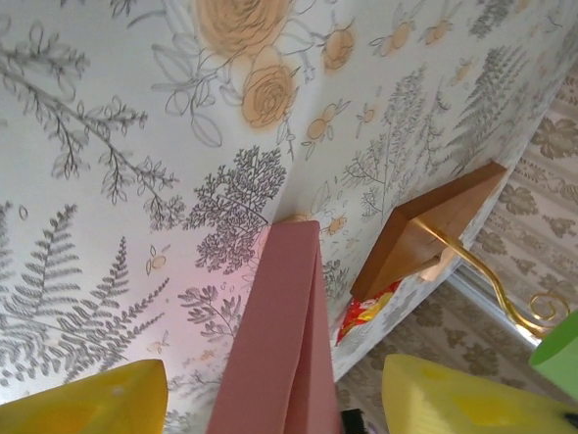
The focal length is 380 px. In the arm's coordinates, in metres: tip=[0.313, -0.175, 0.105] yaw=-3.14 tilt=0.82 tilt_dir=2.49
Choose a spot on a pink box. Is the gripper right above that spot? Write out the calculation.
Pink box: pixel (276, 418)
Going straight down, the gripper lands at: (110, 182)
Offset right in the picture ≈ 0.000 m
Offset up in the picture ≈ -0.041 m
Picture right, in the arm's axes = (cos(yaw), sin(yaw)) = (cos(-3.14), sin(-3.14)) = (-1.000, -0.002)
Picture up, in the arm's axes = (-sin(yaw), cos(yaw)) = (0.002, -1.000)
Move = offset right · picture right + offset up · picture up = 0.000 · (-1.000, -0.002) + (-0.041) · (0.002, -1.000) = (0.000, 0.041) m
New position = tip + move = (0.313, -0.175) + (0.000, 0.041) = (0.313, -0.134) m
Distance to move = √(0.000² + 0.041²) = 0.041 m
Lined up (within 0.02 m)? 0.041 ≥ 0.02, so no
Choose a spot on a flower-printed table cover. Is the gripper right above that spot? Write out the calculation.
Flower-printed table cover: pixel (134, 137)
Going straight down, the gripper lands at: (110, 182)
Offset right in the picture ≈ 0.014 m
Offset up in the picture ≈ 0.013 m
Picture right, in the arm's axes = (cos(yaw), sin(yaw)) = (cos(-3.14), sin(-3.14)) = (-1.000, -0.002)
Picture up, in the arm's axes = (-sin(yaw), cos(yaw)) = (0.002, -1.000)
Move = offset right · picture right + offset up · picture up = 0.014 · (-1.000, -0.002) + 0.013 · (0.002, -1.000) = (-0.014, -0.013) m
New position = tip + move = (0.313, -0.175) + (-0.014, -0.013) = (0.299, -0.188) m
Distance to move = √((-0.014)² + (-0.013)²) = 0.019 m
Lined up (within 0.02 m)? 0.019 < 0.02, so yes
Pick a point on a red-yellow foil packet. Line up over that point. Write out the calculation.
Red-yellow foil packet: pixel (361, 313)
Going straight down, the gripper lands at: (110, 182)
Offset right in the picture ≈ 0.193 m
Offset up in the picture ≈ -0.327 m
Picture right, in the arm's axes = (cos(yaw), sin(yaw)) = (cos(-3.14), sin(-3.14)) = (-1.000, -0.002)
Picture up, in the arm's axes = (-sin(yaw), cos(yaw)) = (0.002, -1.000)
Move = offset right · picture right + offset up · picture up = 0.193 · (-1.000, -0.002) + (-0.327) · (0.002, -1.000) = (-0.194, 0.327) m
New position = tip + move = (0.313, -0.175) + (-0.194, 0.327) = (0.119, 0.152) m
Distance to move = √((-0.194)² + 0.327²) = 0.380 m
Lined up already (within 0.02 m)? 0.380 ≥ 0.02, so no
